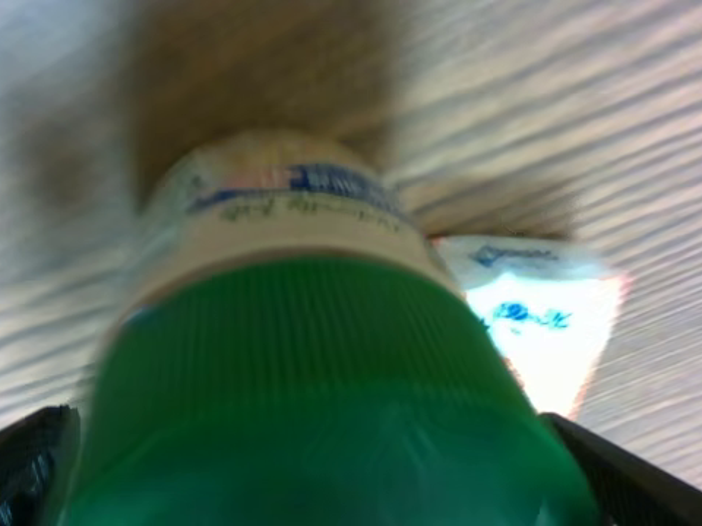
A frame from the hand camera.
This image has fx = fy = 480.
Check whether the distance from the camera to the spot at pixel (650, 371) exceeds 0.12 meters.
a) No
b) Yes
b) Yes
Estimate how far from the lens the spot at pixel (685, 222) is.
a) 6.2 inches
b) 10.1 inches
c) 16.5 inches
a) 6.2 inches
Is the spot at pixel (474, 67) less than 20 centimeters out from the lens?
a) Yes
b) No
a) Yes
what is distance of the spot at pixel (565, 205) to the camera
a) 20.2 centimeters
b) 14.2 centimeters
b) 14.2 centimeters
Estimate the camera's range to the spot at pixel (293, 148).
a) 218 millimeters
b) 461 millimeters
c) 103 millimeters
c) 103 millimeters
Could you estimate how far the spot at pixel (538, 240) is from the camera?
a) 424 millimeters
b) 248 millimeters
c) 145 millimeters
c) 145 millimeters
